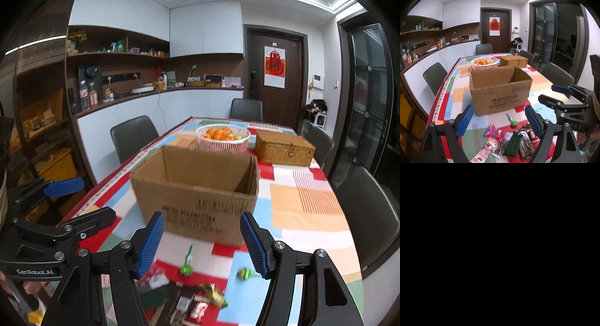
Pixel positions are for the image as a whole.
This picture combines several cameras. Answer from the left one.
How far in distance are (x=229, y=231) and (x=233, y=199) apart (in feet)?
0.26

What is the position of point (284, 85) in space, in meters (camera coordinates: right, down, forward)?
(1.269, -1.349, 1.852)

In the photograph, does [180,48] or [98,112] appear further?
[180,48]

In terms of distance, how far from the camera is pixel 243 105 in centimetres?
161.8

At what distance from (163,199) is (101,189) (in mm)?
349

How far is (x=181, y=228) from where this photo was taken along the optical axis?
1.002 feet

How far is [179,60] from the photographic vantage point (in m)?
1.93

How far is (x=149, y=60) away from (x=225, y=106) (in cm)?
131.0

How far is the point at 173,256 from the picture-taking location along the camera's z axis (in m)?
0.28

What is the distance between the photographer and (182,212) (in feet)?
0.89

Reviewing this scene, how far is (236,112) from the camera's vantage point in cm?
164.0

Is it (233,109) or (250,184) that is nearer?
(250,184)

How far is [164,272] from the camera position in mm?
251

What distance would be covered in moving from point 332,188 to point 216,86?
2.06 metres

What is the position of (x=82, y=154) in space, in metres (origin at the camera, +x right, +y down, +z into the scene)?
(-0.873, -0.134, 0.867)

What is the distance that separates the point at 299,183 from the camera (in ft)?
1.55

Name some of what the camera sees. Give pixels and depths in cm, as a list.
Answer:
- packets [185,298]: 19.6 cm

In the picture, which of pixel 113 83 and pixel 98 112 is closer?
pixel 98 112
